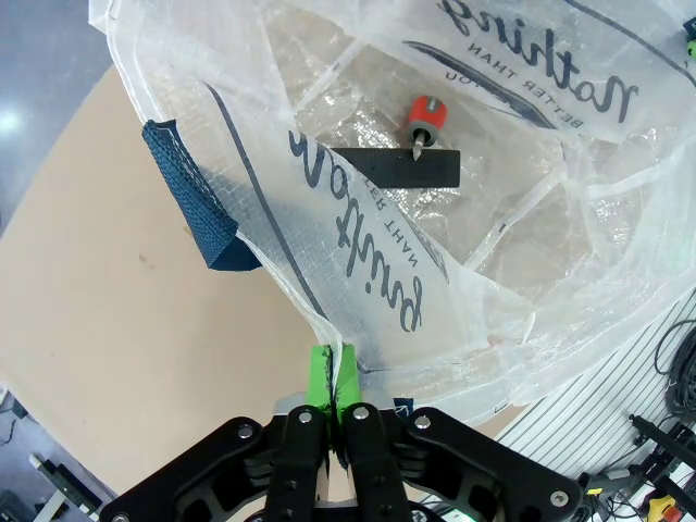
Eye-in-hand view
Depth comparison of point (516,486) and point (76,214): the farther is point (76,214).
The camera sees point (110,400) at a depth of 391 mm.
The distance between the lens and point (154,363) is 385 mm.
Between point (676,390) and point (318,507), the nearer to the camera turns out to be point (318,507).
